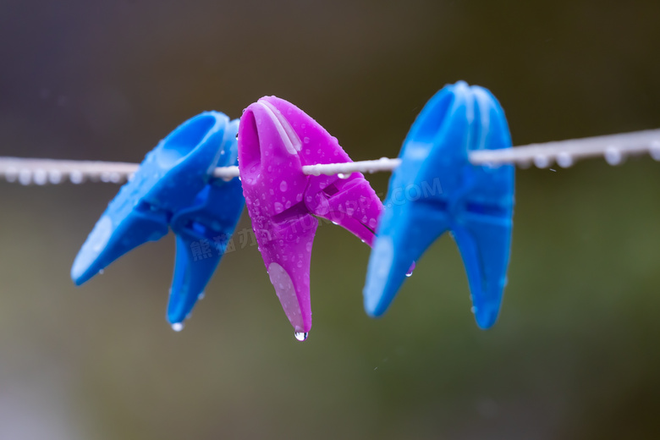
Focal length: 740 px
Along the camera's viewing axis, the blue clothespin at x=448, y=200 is 0.20 m out.
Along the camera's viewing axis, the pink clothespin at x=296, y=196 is 0.24 m out.
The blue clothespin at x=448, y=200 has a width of 0.03 m.
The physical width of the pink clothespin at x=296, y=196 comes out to 0.04 m.
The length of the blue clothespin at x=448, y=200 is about 0.07 m.
